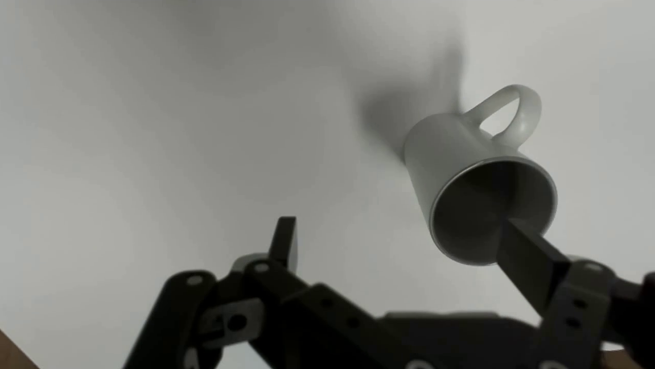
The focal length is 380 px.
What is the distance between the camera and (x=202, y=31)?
1.021ft

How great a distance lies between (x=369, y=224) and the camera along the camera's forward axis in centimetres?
40.3

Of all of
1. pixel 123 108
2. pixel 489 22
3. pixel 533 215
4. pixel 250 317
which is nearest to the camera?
pixel 250 317

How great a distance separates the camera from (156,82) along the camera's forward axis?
33.0 cm

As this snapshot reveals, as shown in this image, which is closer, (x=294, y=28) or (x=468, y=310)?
(x=294, y=28)

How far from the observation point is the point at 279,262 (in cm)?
12.4

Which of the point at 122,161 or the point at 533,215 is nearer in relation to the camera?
the point at 533,215

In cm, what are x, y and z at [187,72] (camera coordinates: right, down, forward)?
(-12.0, -9.6, 32.7)

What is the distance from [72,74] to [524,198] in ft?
1.246

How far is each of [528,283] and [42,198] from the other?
0.439 m

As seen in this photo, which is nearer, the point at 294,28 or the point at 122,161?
the point at 294,28

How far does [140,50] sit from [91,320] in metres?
0.346

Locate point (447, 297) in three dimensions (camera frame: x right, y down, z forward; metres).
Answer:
(0.145, 0.136, 0.455)

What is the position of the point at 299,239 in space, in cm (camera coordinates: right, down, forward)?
(-3.0, 6.0, 41.1)

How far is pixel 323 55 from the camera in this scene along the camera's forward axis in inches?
12.63

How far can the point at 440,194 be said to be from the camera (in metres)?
0.232

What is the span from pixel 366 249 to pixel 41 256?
360 mm

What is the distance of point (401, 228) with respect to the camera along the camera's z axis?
1.330 feet

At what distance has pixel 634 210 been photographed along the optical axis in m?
0.398

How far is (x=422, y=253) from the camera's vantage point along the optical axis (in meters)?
0.422

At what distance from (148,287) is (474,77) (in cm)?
41.6

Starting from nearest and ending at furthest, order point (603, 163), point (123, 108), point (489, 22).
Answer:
1. point (489, 22)
2. point (123, 108)
3. point (603, 163)

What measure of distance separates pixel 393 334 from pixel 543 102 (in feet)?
1.105
